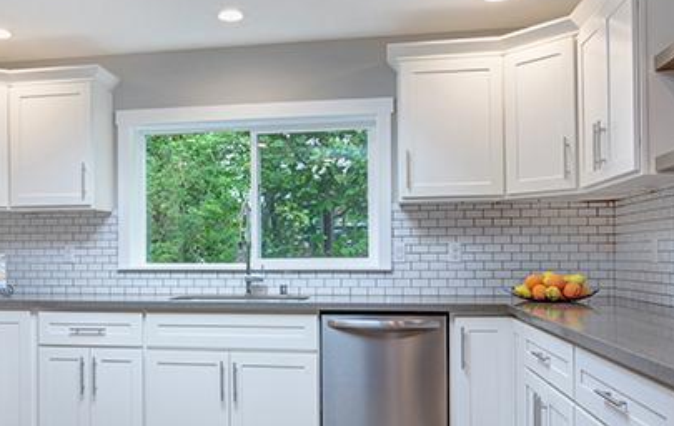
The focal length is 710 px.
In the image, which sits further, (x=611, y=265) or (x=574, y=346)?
(x=611, y=265)

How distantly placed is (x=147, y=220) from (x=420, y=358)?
1.91 meters

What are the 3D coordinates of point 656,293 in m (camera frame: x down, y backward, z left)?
(0.37, -3.45, -1.42)

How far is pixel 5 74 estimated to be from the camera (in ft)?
12.7

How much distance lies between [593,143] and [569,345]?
1141mm

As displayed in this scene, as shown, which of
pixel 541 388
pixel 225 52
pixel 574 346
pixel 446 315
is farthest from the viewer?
pixel 225 52

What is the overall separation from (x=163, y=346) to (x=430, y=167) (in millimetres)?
1672

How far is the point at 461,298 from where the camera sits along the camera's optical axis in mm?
3989

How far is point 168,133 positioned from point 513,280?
2201mm

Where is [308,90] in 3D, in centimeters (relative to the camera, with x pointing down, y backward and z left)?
(-71, -419, 18)

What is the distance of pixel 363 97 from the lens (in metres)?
4.16

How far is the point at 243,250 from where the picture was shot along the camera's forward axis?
4.20m

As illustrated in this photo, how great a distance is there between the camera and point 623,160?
2.94 metres

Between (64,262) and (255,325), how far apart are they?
1467 millimetres

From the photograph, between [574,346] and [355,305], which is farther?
[355,305]

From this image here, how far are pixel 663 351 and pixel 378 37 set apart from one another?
9.02ft

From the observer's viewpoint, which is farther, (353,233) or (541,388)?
(353,233)

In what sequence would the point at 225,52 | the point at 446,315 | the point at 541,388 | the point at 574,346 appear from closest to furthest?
the point at 574,346 → the point at 541,388 → the point at 446,315 → the point at 225,52

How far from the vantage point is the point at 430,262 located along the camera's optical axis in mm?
4096

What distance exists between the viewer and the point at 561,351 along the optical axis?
2.58m

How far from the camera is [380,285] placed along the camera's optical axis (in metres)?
4.10

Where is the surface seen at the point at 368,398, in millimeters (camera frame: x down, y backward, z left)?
(903, -3468, -145)

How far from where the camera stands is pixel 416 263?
4.10m
